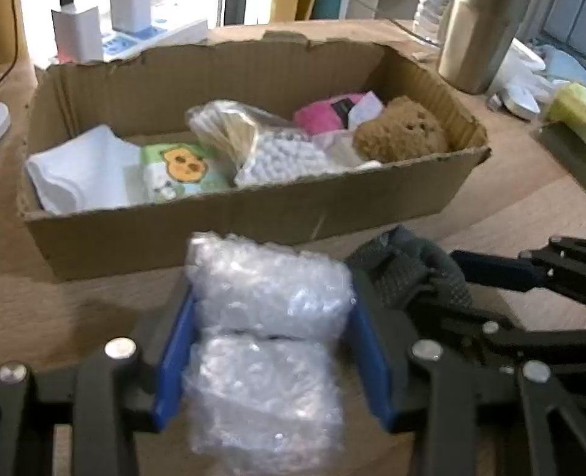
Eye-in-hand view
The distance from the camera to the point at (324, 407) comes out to 0.09 m.
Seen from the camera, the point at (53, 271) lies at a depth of 0.17 m.
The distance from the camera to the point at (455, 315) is 0.16 m.
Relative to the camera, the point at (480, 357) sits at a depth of 0.14 m.
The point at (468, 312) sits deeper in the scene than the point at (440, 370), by 0.08 m.
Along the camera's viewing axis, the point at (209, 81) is 0.24 m out.
